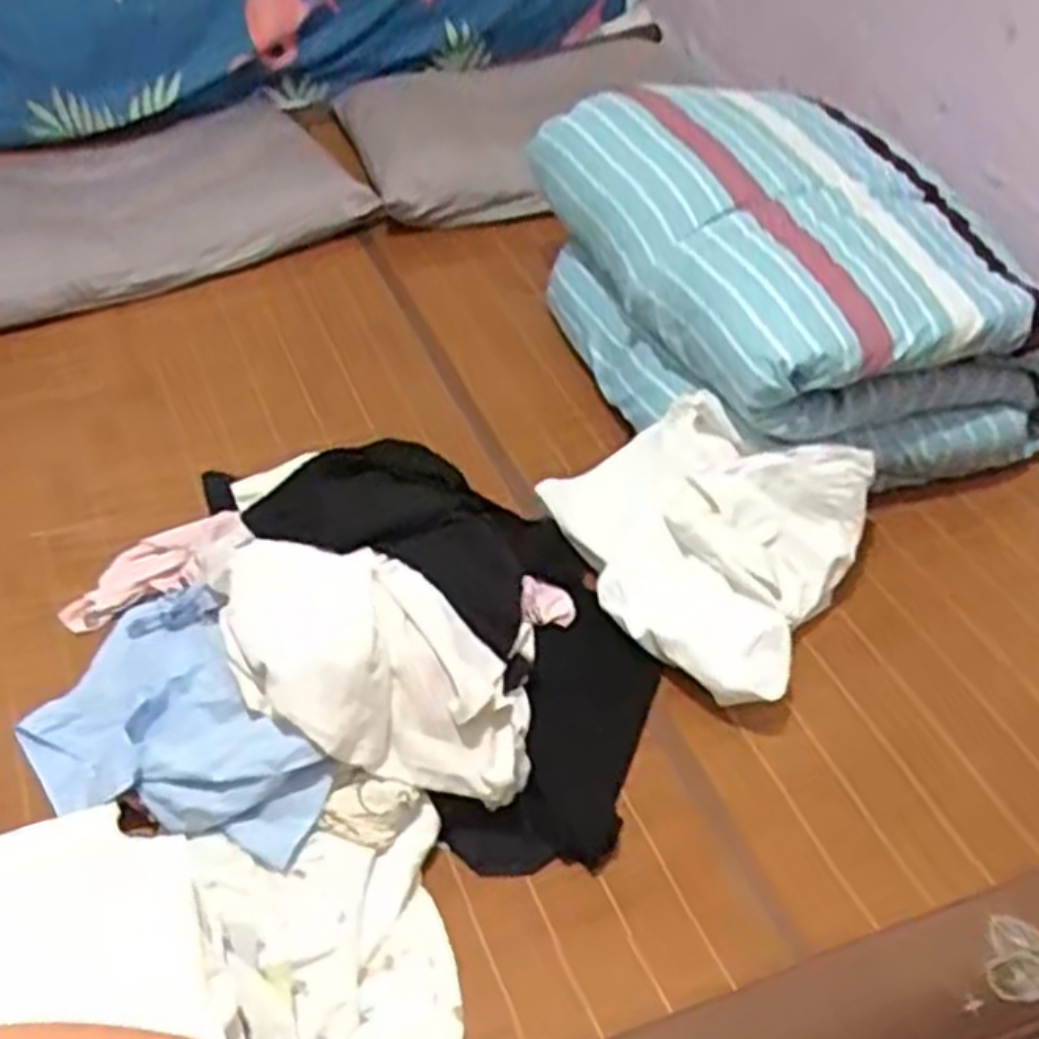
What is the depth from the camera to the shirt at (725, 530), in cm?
118.3
